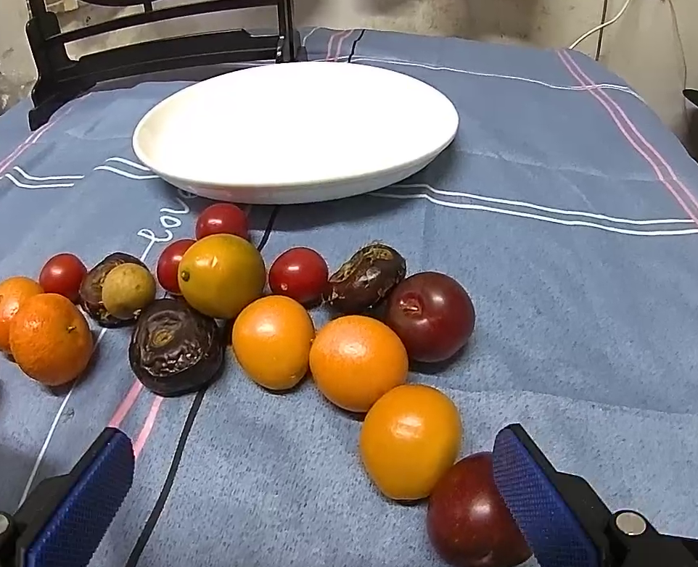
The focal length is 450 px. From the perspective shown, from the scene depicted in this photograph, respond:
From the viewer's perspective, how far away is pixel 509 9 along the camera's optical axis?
93.3cm

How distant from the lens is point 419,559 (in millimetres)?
133

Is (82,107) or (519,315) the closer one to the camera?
(519,315)

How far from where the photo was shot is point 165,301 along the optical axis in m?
0.20

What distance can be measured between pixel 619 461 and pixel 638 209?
8.48 inches

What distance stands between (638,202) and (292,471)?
31.4 cm

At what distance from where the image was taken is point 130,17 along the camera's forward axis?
429 mm

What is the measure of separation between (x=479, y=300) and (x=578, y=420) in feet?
0.27

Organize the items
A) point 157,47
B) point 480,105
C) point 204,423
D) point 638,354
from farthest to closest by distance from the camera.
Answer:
point 157,47 > point 480,105 > point 638,354 > point 204,423

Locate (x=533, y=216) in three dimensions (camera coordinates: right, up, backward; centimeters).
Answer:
(12.5, 4.6, -28.1)

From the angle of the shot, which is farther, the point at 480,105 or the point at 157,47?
the point at 157,47

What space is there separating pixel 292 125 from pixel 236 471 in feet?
0.99

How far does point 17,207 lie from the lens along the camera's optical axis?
303mm

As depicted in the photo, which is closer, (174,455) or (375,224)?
(174,455)

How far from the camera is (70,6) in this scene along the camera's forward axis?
2.957 ft

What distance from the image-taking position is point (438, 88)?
457 millimetres

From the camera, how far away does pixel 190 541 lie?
135mm

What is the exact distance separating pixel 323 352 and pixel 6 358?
0.18 m

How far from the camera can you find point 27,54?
1091 mm

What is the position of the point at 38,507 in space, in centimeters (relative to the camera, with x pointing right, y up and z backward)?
(-5.9, -4.3, -6.3)

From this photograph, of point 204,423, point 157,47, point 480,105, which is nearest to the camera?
point 204,423

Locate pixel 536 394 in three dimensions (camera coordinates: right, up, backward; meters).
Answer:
(0.083, -0.048, -0.180)

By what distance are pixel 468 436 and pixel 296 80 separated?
377mm
